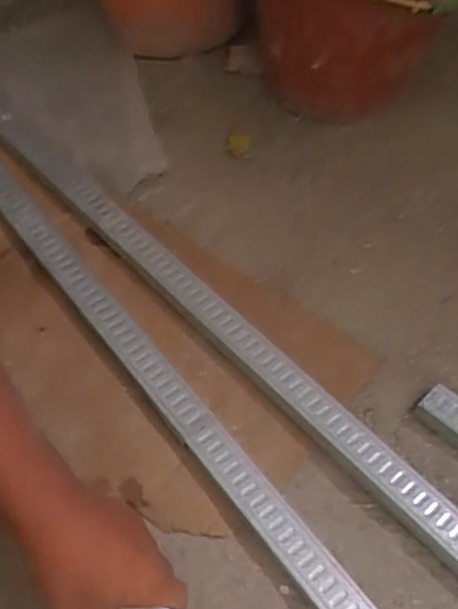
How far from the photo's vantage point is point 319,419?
531mm

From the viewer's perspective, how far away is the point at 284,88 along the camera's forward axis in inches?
30.34

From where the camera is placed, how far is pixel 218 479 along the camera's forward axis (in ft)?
1.671

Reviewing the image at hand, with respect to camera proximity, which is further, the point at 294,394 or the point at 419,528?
the point at 294,394

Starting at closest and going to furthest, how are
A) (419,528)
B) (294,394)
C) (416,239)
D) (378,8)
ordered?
(419,528) → (294,394) → (378,8) → (416,239)

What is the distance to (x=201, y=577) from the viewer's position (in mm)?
481

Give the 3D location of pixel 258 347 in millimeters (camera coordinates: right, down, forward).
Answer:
(27, 41, 576)

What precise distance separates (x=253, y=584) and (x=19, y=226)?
0.441 meters

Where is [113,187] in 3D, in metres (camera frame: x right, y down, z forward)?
(-0.131, -0.131, 0.724)

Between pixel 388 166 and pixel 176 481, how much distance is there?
443 millimetres

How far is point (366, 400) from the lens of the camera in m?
0.563

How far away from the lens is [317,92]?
75.0 centimetres

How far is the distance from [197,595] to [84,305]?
0.959ft

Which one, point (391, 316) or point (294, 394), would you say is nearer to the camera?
point (294, 394)

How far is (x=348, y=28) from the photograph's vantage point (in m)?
0.636

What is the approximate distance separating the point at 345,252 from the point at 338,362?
13.4 centimetres

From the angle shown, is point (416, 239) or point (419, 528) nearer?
point (419, 528)

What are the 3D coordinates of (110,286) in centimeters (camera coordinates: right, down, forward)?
(-12.4, -1.7, 65.6)

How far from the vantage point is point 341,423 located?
0.528 meters

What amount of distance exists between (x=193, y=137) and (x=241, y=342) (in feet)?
1.008

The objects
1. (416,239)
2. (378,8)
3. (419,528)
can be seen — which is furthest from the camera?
(416,239)

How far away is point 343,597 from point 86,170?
1.788ft

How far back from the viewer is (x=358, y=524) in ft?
1.650
